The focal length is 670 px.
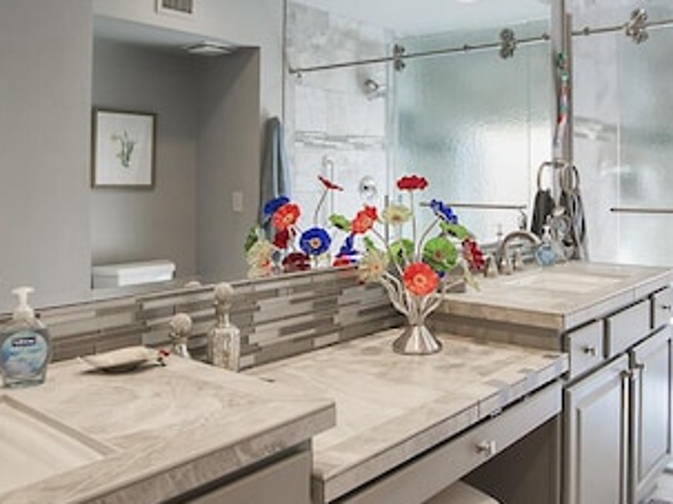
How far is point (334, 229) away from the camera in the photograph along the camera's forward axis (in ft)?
6.62

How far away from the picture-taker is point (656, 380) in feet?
8.49

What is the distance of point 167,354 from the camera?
1543 mm

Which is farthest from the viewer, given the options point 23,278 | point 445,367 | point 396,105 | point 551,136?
point 551,136

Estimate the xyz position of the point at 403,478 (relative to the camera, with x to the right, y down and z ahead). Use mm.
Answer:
(138, 436, 1367)

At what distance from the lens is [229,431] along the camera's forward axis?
3.51 ft

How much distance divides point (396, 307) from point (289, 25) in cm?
87

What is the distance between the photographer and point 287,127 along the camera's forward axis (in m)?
1.85

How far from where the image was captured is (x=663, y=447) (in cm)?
271

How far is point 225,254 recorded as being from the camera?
5.74ft

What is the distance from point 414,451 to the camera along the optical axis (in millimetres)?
1335

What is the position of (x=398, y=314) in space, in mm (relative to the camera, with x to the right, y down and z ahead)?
(215, 199, 2248)

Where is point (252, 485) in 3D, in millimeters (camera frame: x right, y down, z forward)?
(-117, 340, 1076)

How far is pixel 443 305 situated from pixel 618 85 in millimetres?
1754

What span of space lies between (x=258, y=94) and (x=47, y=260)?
0.64 metres

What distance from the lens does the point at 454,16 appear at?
7.79 feet

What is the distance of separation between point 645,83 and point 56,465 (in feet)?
9.38

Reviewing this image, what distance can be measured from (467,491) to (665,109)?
209 centimetres

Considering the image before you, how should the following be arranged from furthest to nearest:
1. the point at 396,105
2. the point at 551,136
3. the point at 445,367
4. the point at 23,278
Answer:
the point at 551,136
the point at 396,105
the point at 445,367
the point at 23,278

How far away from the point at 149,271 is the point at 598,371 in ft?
4.56

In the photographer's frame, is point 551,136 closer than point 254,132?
No

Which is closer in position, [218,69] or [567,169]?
[218,69]

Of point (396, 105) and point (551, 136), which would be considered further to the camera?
point (551, 136)
